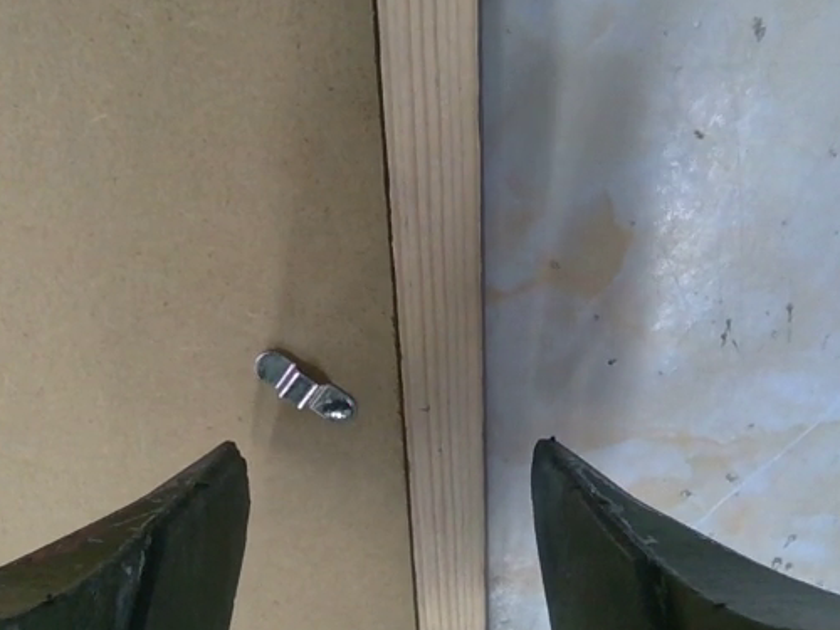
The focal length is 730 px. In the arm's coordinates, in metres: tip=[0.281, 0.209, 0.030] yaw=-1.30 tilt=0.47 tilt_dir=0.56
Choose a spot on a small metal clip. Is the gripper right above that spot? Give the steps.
Small metal clip: pixel (311, 395)
Where the gripper would land: (393, 441)
Offset right in the image ≈ -0.017 m
Offset up in the image ≈ 0.011 m
Image right, in the arm's axes = (cos(yaw), sin(yaw)) = (cos(-1.30), sin(-1.30)) = (0.267, -0.964)
Image up, in the arm's axes = (-sin(yaw), cos(yaw)) = (0.964, 0.267)
Move = offset right × image right + offset up × image up = -0.017 × (0.267, -0.964) + 0.011 × (0.964, 0.267) = (0.006, 0.019) m
Target = tip + move = (0.281, 0.209) + (0.006, 0.019) = (0.287, 0.228) m
Distance to move = √(0.006² + 0.019²) = 0.01992 m
Lined up (within 0.02 m)? 0.01992 < 0.02, so yes
